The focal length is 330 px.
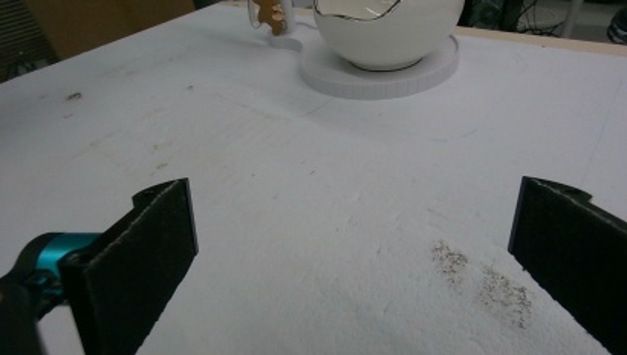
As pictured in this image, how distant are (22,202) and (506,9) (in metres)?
1.728

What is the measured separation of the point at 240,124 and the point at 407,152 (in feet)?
0.491

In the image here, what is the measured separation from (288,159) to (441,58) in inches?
7.16

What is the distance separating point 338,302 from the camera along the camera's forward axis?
16.3 cm

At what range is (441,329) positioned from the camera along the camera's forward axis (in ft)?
0.478

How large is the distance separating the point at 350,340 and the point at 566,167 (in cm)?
17.4

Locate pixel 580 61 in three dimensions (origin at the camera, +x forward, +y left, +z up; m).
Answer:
(0.301, -0.245, 0.106)

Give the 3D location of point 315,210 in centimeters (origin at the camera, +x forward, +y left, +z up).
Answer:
(21.0, -0.2, -2.1)

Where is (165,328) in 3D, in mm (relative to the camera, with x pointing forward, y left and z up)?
(165, 73, -75)

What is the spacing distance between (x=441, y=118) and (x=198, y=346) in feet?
0.752

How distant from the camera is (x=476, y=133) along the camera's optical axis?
24.5 centimetres

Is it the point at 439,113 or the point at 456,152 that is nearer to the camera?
the point at 456,152

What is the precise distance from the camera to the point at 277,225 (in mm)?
205

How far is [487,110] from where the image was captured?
0.263 meters

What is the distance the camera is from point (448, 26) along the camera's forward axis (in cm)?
27.8

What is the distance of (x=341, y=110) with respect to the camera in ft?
0.967

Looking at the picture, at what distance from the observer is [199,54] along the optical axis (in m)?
0.459

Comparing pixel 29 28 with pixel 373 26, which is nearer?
pixel 373 26

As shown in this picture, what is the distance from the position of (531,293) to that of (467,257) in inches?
1.21

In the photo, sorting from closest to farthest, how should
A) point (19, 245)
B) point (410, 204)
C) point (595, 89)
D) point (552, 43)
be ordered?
1. point (410, 204)
2. point (19, 245)
3. point (595, 89)
4. point (552, 43)

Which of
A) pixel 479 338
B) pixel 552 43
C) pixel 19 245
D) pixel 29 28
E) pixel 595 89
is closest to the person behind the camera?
pixel 479 338

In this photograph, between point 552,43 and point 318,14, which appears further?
point 552,43

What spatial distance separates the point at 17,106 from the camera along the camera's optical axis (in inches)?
16.24
